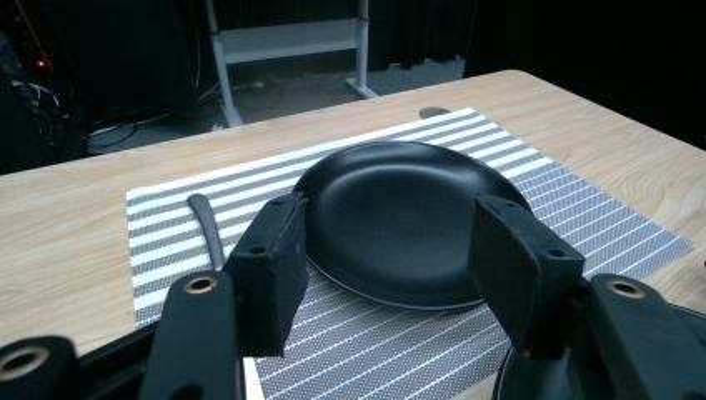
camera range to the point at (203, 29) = 1.61 m
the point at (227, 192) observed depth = 0.36 m
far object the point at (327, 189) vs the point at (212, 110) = the point at (212, 110)
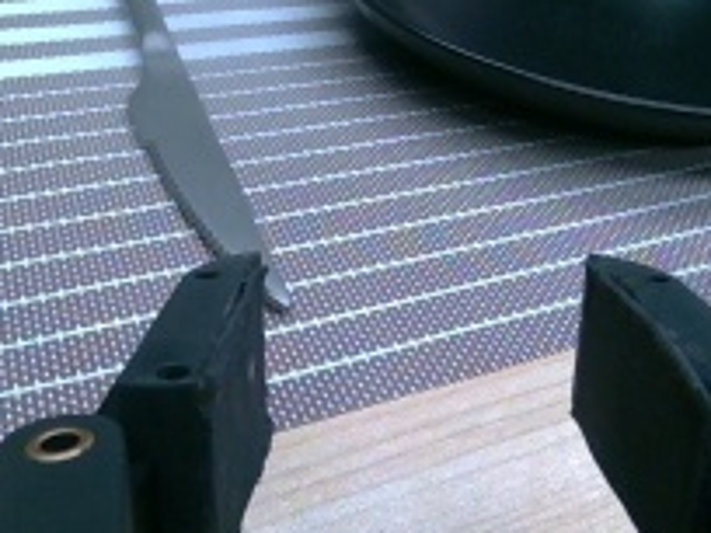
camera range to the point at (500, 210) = 0.21 m
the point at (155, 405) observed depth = 0.07 m
